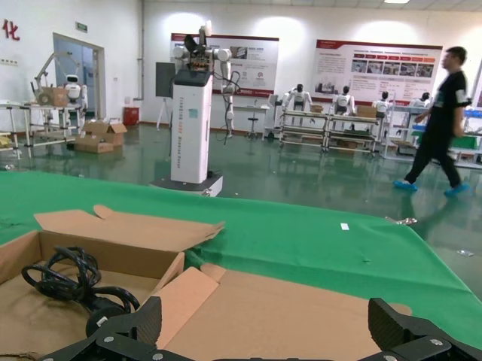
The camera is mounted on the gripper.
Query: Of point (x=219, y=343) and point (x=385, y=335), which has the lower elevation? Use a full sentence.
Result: Of point (x=219, y=343) and point (x=385, y=335), point (x=219, y=343) is lower.
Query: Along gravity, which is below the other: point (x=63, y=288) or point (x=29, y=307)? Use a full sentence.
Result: Of point (x=63, y=288) and point (x=29, y=307), point (x=29, y=307) is lower.
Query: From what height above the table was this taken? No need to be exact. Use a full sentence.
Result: The camera is 28cm above the table.
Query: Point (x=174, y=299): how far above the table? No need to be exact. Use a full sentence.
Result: Point (x=174, y=299) is 4cm above the table.
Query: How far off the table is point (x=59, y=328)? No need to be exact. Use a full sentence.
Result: Measured up from the table, point (x=59, y=328) is at 0cm.
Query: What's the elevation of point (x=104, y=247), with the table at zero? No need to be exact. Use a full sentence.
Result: Measured up from the table, point (x=104, y=247) is at 4cm.
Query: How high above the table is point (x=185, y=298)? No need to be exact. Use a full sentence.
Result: Measured up from the table, point (x=185, y=298) is at 3cm.
